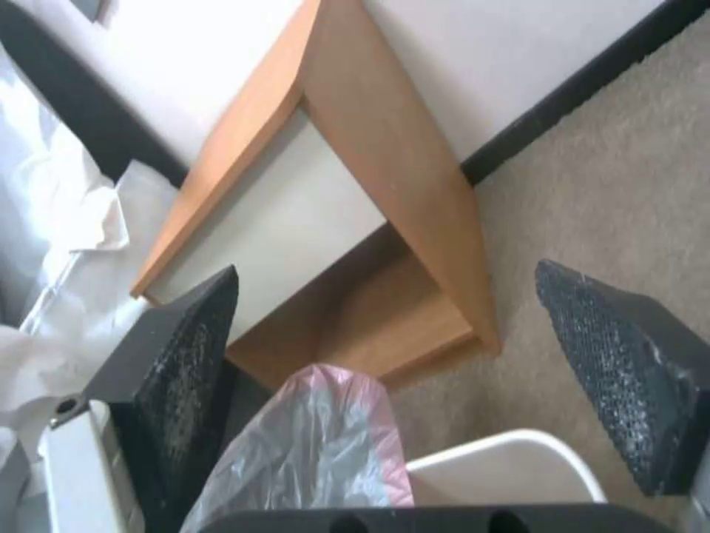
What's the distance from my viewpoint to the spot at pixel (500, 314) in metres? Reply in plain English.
The spot at pixel (500, 314) sits 0.611m from the camera.
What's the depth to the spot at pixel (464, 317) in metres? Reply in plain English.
Measured from the camera, the spot at pixel (464, 317) is 0.533m away.
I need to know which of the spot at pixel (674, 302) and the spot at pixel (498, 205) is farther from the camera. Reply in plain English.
Comparing the spot at pixel (674, 302) with the spot at pixel (498, 205), the object at greater depth is the spot at pixel (498, 205).
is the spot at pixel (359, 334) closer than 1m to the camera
Yes
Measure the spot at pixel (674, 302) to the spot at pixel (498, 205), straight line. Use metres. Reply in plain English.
Between the spot at pixel (674, 302) and the spot at pixel (498, 205), the distance is 0.326m.
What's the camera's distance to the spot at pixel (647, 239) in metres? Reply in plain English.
The spot at pixel (647, 239) appears at a camera distance of 0.504m.
